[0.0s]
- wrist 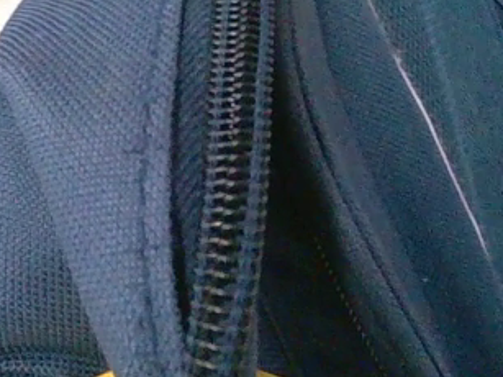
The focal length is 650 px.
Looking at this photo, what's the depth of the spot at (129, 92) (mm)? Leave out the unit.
85
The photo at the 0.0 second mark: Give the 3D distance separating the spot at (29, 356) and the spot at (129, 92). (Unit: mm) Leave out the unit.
50
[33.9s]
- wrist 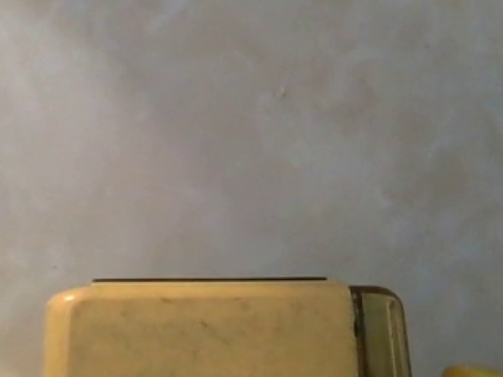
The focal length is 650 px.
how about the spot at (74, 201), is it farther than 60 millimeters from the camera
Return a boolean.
true
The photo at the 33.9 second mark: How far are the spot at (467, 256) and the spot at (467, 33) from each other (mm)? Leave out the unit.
63
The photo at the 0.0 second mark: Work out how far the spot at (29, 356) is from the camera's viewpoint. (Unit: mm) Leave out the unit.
106
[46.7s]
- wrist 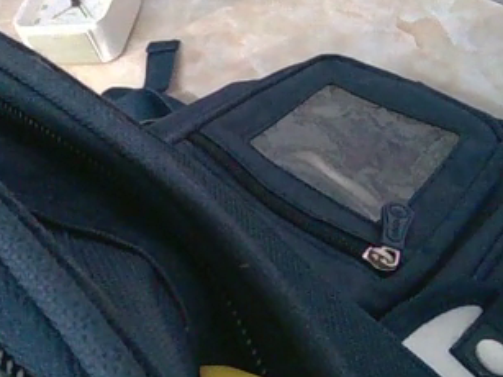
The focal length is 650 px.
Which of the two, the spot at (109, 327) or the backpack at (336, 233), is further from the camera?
backpack at (336, 233)
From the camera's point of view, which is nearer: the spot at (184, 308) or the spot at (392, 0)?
spot at (184, 308)
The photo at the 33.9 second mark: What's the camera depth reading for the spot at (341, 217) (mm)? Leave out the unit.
163
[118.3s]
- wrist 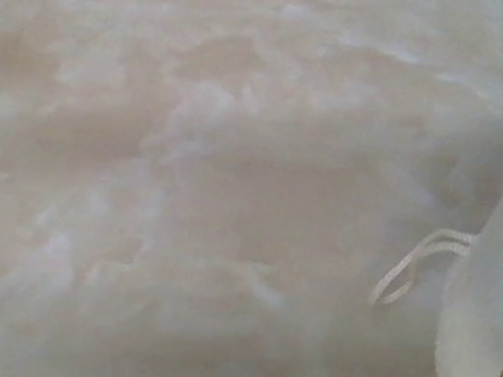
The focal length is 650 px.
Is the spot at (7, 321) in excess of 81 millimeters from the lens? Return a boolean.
true
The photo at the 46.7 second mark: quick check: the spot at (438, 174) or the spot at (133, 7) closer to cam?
spot at (438, 174)
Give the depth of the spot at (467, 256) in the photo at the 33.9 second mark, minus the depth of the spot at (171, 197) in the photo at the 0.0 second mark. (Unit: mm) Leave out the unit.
88
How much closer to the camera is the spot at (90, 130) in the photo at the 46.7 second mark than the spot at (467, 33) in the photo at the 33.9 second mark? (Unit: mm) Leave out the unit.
96
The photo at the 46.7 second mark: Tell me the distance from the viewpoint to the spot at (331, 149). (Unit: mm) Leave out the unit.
344
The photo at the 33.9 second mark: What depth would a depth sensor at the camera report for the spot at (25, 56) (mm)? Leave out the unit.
155
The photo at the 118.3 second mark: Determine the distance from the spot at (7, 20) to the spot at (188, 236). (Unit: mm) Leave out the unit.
140
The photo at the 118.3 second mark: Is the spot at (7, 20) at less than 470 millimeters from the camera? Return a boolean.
true
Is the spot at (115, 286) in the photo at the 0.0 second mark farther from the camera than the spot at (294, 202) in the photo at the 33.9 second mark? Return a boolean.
false
